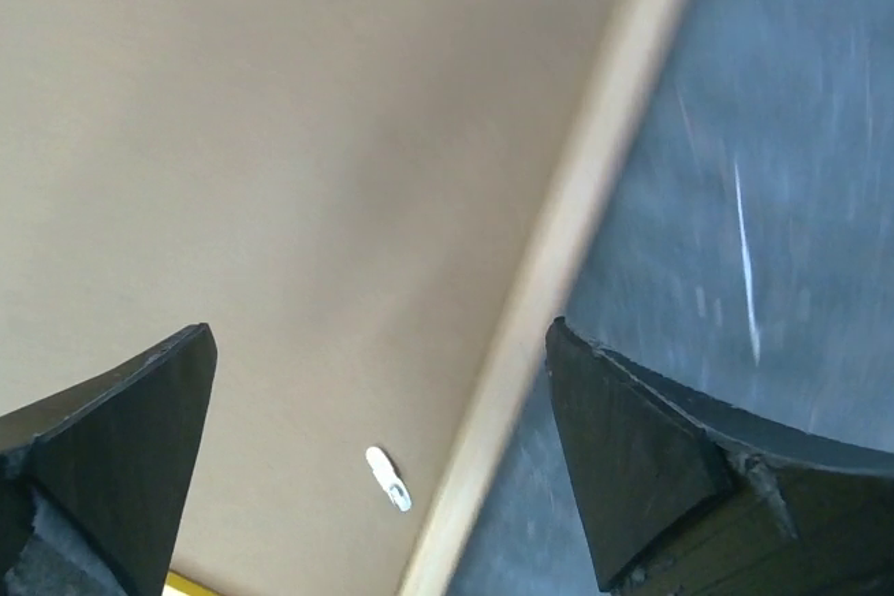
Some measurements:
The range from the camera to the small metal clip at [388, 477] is nine inches.
